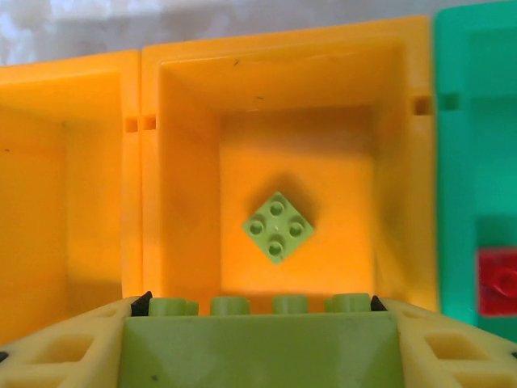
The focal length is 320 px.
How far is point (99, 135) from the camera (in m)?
0.23
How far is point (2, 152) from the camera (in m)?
0.19
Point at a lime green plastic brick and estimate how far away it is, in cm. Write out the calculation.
Location: (277, 228)
Edges: (258, 208), (295, 248)
Size in the image = sqrt((295 - 258)^2 + (248 - 208)^2) = 54 px
Physical size ≈ 3.1 cm
Depth = focal length * physical size / size in the image = 320 * 3.1 / 54 = 18.4 cm
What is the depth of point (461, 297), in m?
0.11
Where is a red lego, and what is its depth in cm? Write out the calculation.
Location: (498, 262)
Edges: (497, 248), (497, 315)
Size in the image = 315 - 248 = 67 px
Physical size ≈ 3.4 cm
Depth = focal length * physical size / size in the image = 320 * 3.4 / 67 = 16.2 cm
